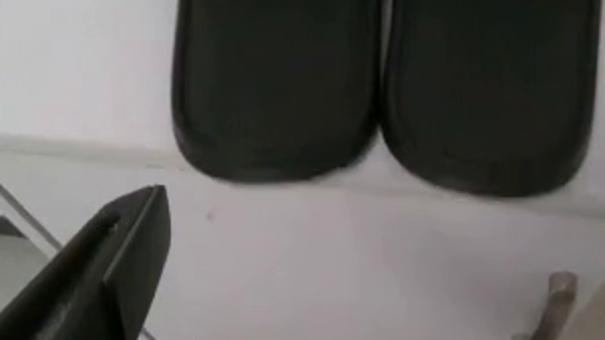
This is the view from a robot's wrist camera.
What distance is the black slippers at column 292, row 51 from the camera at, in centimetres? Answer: Approximately 24.8 cm.
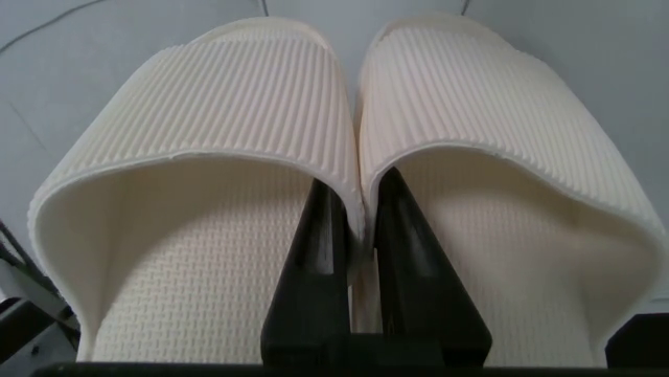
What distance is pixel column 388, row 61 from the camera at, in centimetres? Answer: Approximately 13.5 cm.
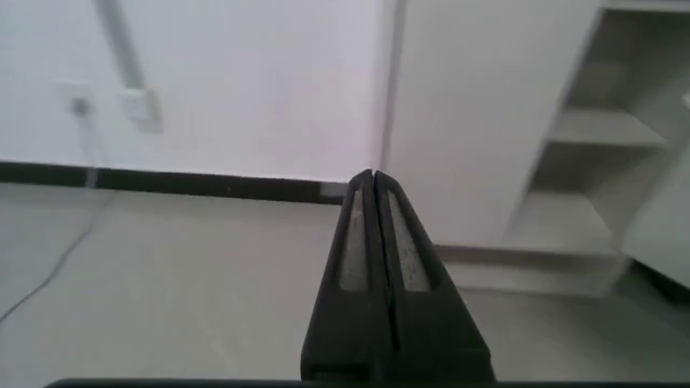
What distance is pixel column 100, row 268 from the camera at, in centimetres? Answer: Approximately 70.7 cm.
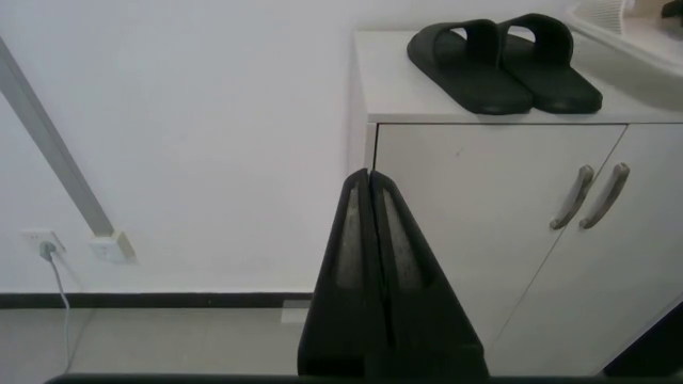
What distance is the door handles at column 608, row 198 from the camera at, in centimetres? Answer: Approximately 35.0 cm.
